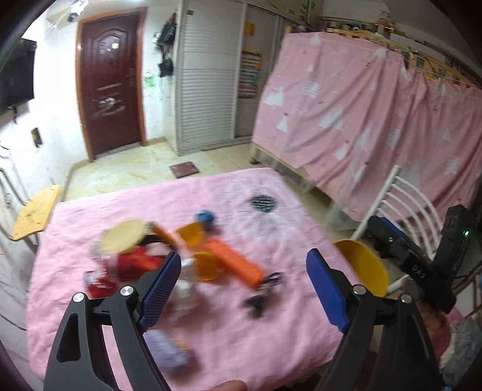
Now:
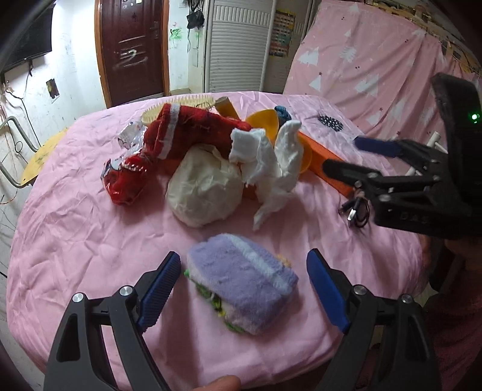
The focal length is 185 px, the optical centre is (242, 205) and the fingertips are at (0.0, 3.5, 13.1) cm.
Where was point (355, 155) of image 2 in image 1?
[277, 242]
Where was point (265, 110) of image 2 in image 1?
[189, 223]
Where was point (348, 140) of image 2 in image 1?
[276, 223]
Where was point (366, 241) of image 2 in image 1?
[262, 328]
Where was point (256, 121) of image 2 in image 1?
[182, 233]
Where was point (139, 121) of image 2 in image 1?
[100, 243]
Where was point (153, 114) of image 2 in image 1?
[109, 241]
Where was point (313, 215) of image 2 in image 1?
[215, 313]
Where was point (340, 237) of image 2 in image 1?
[235, 328]
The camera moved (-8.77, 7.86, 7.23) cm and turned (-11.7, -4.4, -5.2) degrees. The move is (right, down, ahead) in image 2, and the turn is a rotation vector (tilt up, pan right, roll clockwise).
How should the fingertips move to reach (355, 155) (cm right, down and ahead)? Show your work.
Same point in image 1: (277, 242)
Lens distortion: too large to triangulate
Depth by eye ≈ 22.8 cm
Right of the camera ≈ 16.6 cm
Down from the camera ≈ -7.2 cm
From the fingertips = (right, down, depth) - fingertips = (16.6, -7.2, 22.8) - (0.0, 3.5, 13.1) = (16.6, -10.7, 9.7) cm
Between the fingers? no
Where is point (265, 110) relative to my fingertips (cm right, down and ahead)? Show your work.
Same point in image 1: (189, 223)
Lens distortion: too large to triangulate
Depth by eye ≈ 19.7 cm
Right of the camera ≈ 2.8 cm
Down from the camera ≈ -11.2 cm
From the fingertips = (right, down, depth) - fingertips = (2.8, -11.2, 19.7) - (0.0, 3.5, 13.1) = (2.8, -14.7, 6.6) cm
Between the fingers? no
